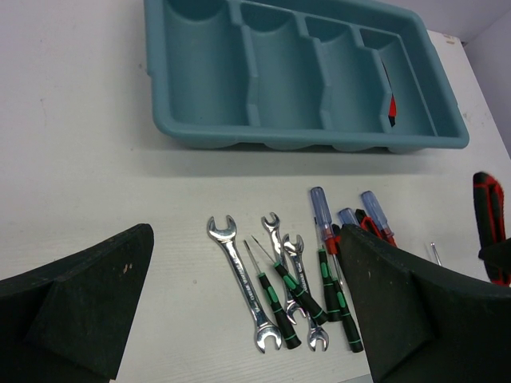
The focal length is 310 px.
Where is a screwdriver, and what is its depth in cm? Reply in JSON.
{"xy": [291, 341], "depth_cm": 37.7}
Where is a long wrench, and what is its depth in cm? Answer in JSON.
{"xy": [224, 237], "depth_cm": 40.2}
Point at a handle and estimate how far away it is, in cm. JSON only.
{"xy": [329, 290], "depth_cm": 42.2}
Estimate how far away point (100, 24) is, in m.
0.447
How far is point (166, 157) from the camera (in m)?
0.415
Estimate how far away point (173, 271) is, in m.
0.370
